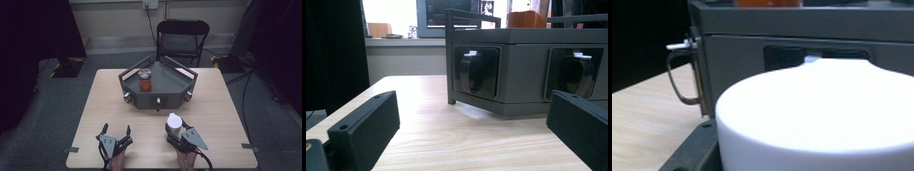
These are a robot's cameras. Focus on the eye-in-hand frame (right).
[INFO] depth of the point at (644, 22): 67.1 in
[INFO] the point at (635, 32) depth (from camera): 65.6 in
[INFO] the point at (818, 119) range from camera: 2.8 in
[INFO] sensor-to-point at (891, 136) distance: 2.4 in
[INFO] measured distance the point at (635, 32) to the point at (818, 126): 68.3 in
